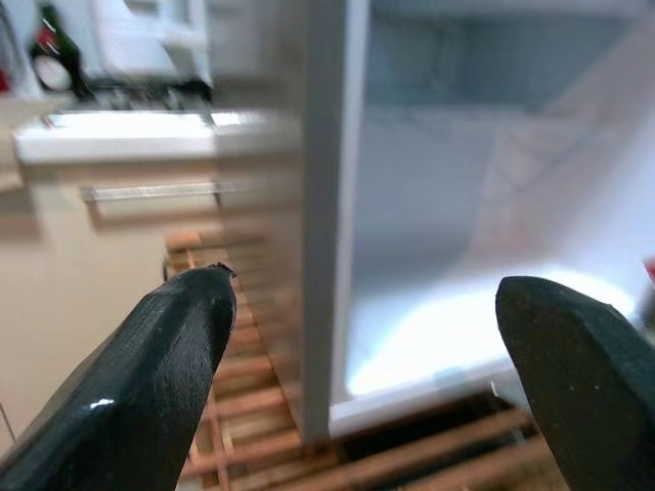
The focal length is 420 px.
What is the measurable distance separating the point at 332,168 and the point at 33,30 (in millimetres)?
1005

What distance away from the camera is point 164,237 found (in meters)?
0.648

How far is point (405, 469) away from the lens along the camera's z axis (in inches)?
12.91

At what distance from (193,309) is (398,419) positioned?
31.6 cm

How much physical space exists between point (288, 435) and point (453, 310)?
0.208 metres

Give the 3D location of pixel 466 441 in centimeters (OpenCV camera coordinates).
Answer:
(11.1, 16.4, 35.0)

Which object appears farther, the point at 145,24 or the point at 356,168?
the point at 145,24

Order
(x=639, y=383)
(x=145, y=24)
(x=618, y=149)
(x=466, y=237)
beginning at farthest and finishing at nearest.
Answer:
(x=145, y=24) → (x=466, y=237) → (x=618, y=149) → (x=639, y=383)

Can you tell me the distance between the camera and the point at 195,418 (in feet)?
0.262

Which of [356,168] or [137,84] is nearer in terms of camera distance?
[356,168]

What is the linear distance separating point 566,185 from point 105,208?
614 mm

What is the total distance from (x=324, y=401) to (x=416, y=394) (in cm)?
8.5

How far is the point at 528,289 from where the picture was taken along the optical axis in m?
0.087

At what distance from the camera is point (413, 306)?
1.436 feet

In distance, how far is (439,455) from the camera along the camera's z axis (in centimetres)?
34.0

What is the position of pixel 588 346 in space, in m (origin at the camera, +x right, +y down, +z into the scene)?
(0.041, 0.016, 0.068)

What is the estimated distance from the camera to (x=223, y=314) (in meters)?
0.091

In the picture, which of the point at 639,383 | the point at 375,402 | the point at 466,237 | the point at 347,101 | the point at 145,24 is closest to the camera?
the point at 639,383

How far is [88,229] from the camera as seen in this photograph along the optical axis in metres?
0.604

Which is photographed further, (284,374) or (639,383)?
(284,374)

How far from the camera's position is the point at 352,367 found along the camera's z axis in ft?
1.147

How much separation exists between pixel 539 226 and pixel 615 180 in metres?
0.107

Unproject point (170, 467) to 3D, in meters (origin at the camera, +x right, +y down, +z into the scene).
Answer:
(-0.028, 0.037, 0.070)
